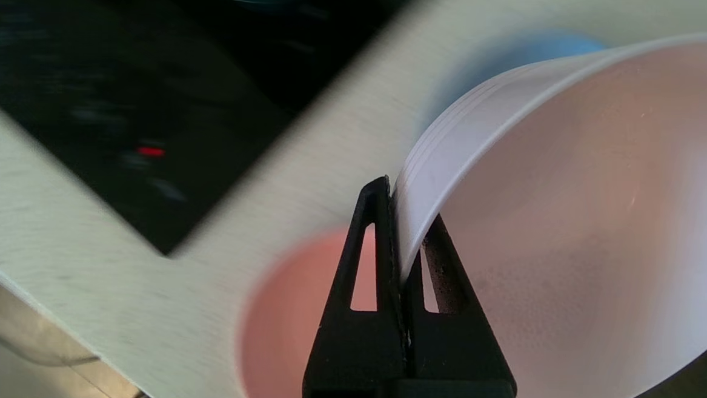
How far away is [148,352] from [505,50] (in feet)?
1.255

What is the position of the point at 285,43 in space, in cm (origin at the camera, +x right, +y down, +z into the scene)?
(-5.2, -11.9, 30.5)

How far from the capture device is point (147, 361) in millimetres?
321

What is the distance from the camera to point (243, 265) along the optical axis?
1.061ft

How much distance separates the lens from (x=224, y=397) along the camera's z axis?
12.96 inches

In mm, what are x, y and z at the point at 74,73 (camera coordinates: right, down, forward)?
(-208, -93, 293)

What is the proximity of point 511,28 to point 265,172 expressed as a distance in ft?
0.748

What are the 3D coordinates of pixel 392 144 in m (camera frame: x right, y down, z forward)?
(0.031, -0.044, 0.321)

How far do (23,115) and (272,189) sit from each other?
0.192 meters

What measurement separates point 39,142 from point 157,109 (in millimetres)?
92

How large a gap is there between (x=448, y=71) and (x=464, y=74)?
0.043ft

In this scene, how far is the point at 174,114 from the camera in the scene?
0.995ft

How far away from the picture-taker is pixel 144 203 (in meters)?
0.308

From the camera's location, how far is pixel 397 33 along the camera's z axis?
0.311 m

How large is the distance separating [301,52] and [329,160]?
8.6 cm

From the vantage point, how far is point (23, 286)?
0.305 meters

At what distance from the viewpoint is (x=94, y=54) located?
293 millimetres

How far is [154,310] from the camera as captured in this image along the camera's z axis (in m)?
0.318
